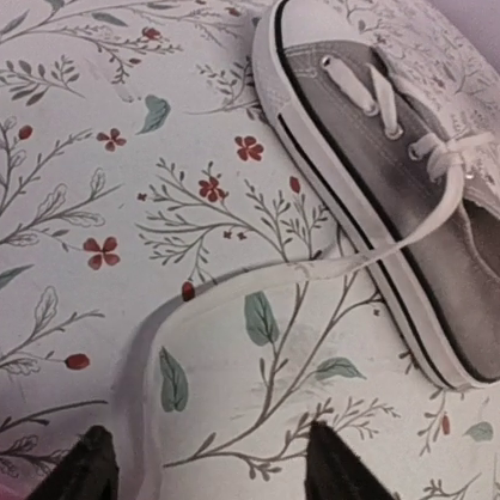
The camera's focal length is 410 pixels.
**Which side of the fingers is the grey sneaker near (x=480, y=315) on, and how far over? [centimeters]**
12 cm right

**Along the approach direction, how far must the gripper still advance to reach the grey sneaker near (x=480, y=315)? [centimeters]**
Around 6 cm

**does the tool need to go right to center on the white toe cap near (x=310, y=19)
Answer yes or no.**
Yes

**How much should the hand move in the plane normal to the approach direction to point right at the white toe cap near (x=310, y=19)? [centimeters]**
6 cm right, 11 cm up

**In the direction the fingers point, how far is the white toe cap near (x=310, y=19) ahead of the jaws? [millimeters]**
Around 181 mm

